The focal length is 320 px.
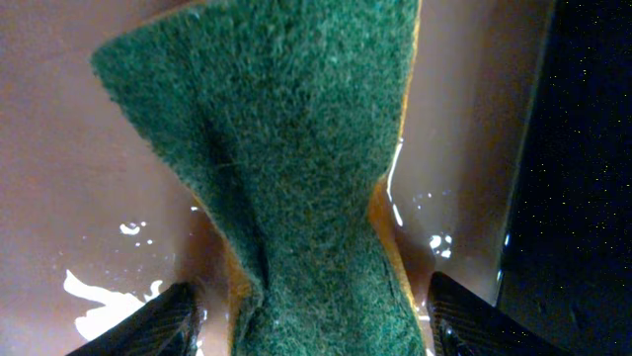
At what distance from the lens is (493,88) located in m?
0.078

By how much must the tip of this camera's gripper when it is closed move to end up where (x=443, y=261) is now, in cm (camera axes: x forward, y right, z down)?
(0.1, 3.9, -0.9)

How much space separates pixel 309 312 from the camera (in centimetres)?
8.2

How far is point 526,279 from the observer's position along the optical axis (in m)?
0.087

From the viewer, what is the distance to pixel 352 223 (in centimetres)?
7.8

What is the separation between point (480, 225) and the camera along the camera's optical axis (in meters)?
0.093

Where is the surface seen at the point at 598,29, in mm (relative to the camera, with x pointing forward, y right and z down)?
(63, 55, -29)

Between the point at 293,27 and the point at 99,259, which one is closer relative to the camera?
the point at 293,27

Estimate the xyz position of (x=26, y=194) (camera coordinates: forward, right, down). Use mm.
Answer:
(79, -73, 4)

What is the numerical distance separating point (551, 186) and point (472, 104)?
2.7cm

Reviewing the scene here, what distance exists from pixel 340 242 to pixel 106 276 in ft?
0.221

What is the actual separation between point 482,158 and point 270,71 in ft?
0.197

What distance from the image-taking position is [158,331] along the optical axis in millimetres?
71

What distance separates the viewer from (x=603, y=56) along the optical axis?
0.205 ft

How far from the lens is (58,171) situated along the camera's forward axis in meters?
0.078

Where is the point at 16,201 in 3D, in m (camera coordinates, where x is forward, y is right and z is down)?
(0.080, -0.076, 0.006)

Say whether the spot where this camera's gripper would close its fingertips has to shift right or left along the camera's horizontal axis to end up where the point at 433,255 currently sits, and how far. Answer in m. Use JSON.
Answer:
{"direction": "right", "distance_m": 0.035}

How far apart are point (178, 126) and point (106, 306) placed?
6.4cm

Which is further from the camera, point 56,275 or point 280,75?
point 56,275

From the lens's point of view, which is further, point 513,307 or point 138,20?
point 513,307

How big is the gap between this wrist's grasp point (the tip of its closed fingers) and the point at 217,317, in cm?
3.1

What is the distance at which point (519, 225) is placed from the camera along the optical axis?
0.087m

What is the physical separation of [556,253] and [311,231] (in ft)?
0.196

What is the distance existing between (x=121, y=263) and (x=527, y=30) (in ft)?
0.391
